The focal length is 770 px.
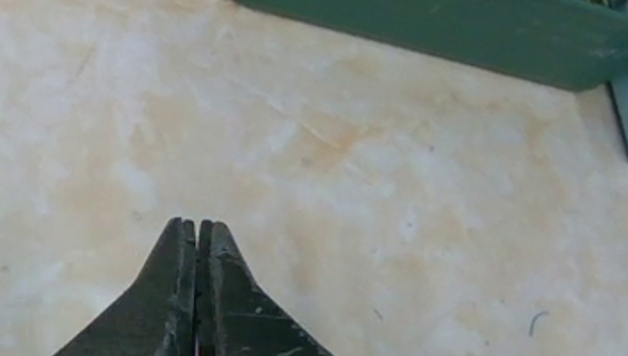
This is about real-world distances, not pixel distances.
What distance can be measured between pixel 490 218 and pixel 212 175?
17.3 cm

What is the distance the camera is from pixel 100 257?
0.321 m

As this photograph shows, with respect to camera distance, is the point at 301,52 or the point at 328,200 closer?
the point at 328,200

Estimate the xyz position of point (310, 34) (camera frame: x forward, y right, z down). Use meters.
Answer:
(0.437, -0.003, -0.081)

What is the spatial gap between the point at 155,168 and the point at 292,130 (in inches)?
3.29

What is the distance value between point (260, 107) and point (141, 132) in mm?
70

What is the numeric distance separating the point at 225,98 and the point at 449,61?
16.7 cm

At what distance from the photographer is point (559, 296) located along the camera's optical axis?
0.460 meters

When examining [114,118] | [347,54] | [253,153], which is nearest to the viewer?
[114,118]

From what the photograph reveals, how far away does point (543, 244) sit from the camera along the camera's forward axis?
0.469 m

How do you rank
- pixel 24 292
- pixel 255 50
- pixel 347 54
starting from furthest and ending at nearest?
pixel 347 54 > pixel 255 50 > pixel 24 292

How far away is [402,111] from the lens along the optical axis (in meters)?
0.453

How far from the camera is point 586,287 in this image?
1.558ft

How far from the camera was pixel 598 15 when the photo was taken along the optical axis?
1.452ft

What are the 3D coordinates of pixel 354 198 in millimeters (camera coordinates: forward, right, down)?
(408, 20, 10)

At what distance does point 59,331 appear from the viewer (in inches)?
11.82

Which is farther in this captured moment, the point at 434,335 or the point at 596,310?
the point at 596,310

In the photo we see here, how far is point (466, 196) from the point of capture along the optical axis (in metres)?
0.452

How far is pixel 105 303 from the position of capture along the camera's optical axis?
1.033 ft

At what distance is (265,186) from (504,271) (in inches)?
5.89

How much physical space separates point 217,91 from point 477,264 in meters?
0.170

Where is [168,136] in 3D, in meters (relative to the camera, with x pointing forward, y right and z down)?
(0.362, -0.070, -0.020)

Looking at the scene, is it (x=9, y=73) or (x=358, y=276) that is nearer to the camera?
(x=9, y=73)
